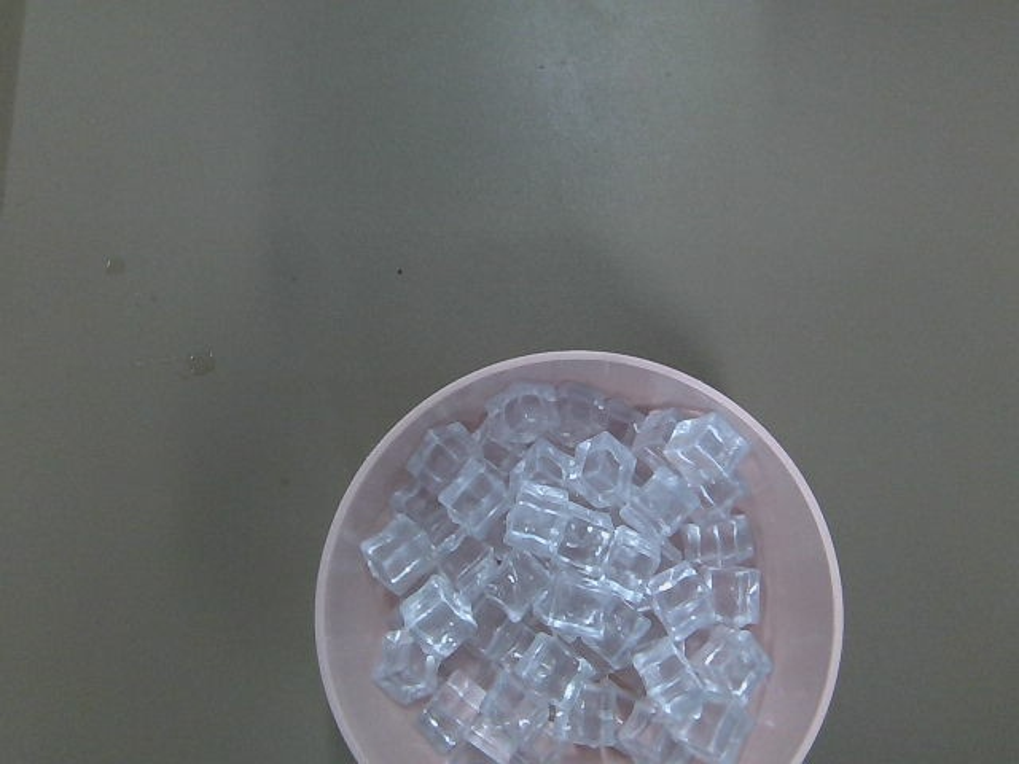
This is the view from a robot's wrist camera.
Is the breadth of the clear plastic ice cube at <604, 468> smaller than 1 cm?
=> No.
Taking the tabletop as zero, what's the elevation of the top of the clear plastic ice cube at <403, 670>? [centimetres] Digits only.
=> 6.2
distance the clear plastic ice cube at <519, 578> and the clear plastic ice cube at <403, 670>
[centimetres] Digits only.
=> 6.3
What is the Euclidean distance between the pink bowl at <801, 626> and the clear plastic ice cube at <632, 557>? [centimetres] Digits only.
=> 7.2
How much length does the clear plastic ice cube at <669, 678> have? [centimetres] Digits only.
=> 3.2
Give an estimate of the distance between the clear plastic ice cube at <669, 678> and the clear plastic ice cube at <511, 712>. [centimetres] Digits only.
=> 6.9
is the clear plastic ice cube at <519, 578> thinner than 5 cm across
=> Yes.
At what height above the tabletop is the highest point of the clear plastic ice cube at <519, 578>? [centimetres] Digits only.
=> 6.3
